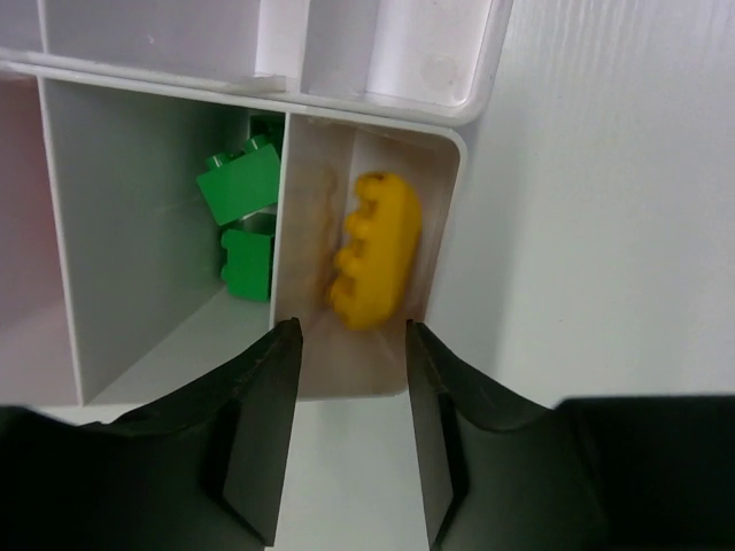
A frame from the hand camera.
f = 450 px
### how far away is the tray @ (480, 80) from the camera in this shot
184 mm

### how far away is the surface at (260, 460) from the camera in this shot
103 mm

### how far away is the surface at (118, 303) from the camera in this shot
143 mm

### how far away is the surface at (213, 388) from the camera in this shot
89 mm

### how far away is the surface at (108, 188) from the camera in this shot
126 mm

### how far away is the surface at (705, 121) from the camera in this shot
176 mm

